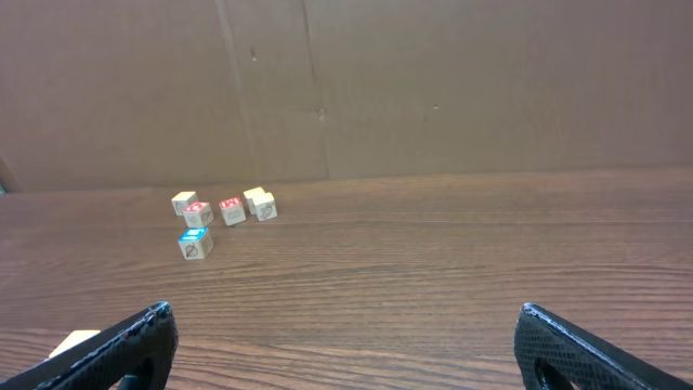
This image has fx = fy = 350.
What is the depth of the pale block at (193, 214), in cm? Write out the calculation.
True size: about 4.2 cm
Edge pixels: (183, 214), (212, 214)
Apparent size = 212 - 183 = 29 px
Distance = focal length * true size / apparent size = 350 * 4.2 / 29 = 50.7 cm
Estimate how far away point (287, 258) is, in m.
0.444
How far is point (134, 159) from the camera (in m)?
0.726
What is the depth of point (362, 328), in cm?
32.8
